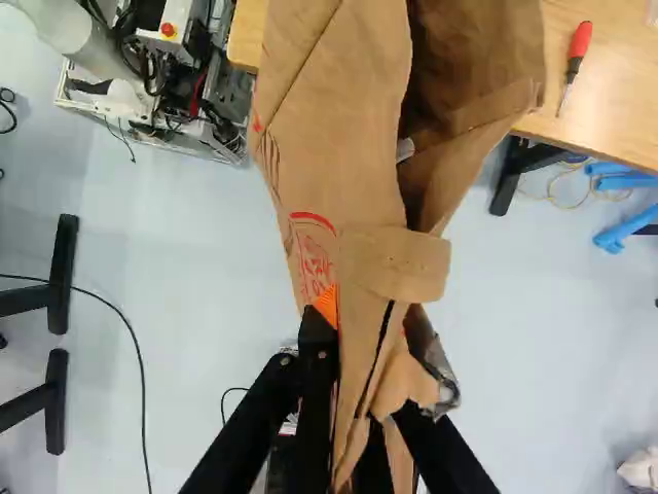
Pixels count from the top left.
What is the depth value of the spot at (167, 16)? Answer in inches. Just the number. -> 23.6
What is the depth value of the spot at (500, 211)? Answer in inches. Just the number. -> 44.4
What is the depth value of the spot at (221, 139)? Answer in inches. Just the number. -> 37.8
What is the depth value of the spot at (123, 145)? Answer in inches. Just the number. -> 44.6
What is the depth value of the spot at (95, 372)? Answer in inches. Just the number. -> 47.7
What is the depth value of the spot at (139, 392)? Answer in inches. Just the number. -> 48.0
